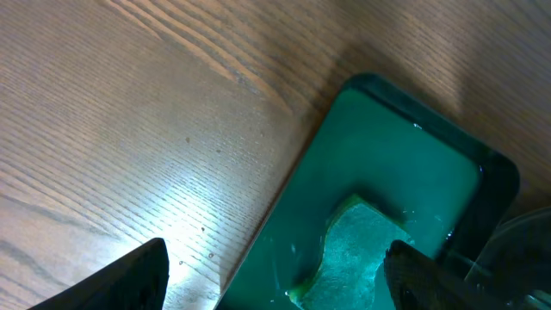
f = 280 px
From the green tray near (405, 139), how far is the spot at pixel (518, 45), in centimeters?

15.2 centimeters.

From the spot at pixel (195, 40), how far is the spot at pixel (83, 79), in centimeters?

10.6 centimeters.

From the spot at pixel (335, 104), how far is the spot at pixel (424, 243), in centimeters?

17.0 centimeters.

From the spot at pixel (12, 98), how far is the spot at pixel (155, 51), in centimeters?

13.2 centimeters.

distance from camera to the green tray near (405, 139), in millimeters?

274 millimeters.

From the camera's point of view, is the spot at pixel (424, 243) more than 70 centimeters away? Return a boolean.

False

